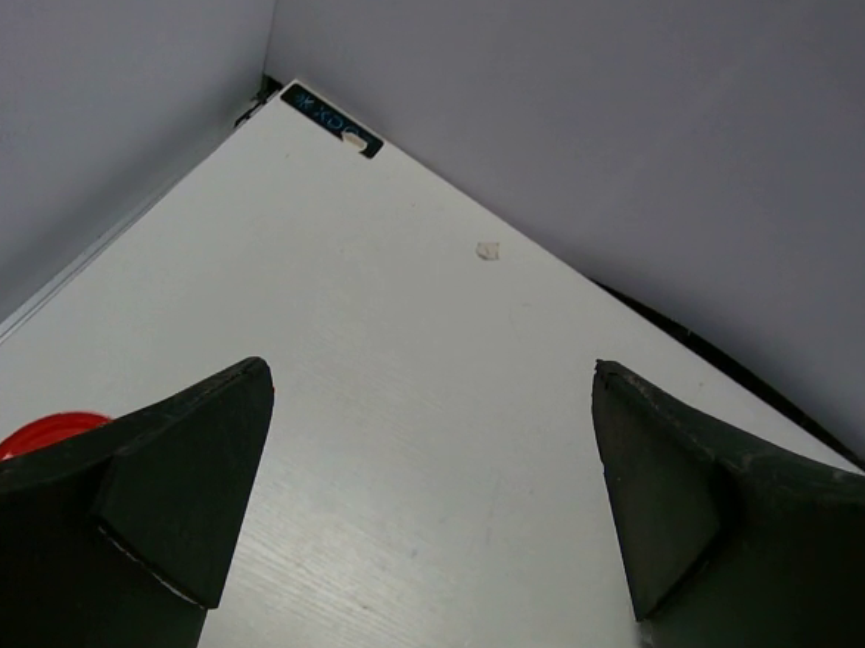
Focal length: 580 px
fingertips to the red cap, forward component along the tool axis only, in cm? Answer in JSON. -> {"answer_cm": 2.9}
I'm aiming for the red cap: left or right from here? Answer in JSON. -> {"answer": "left"}
